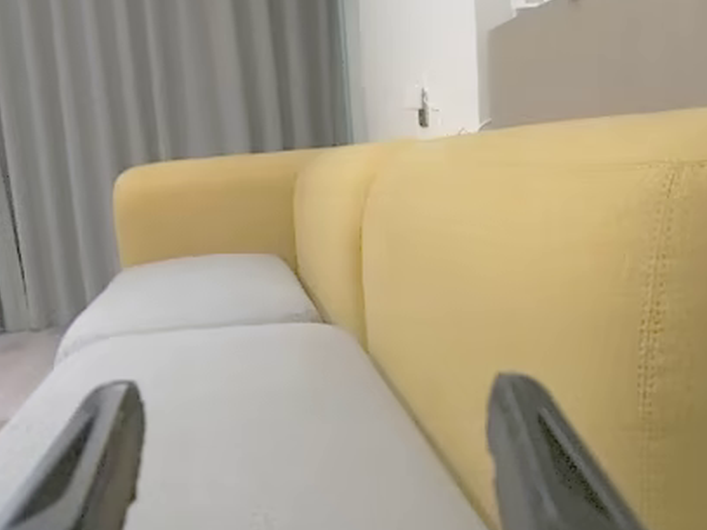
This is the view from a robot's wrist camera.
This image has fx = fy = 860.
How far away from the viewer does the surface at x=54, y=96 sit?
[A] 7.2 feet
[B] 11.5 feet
[B]
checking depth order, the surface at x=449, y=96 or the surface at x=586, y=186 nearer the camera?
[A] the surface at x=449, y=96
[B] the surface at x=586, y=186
[B]
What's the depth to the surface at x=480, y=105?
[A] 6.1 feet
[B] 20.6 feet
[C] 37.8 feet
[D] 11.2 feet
[A]
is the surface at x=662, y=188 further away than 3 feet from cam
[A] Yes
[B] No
[B]
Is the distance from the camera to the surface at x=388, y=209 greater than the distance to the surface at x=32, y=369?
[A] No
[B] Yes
[A]
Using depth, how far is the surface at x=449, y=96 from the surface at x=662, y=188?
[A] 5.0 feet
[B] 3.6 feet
[A]
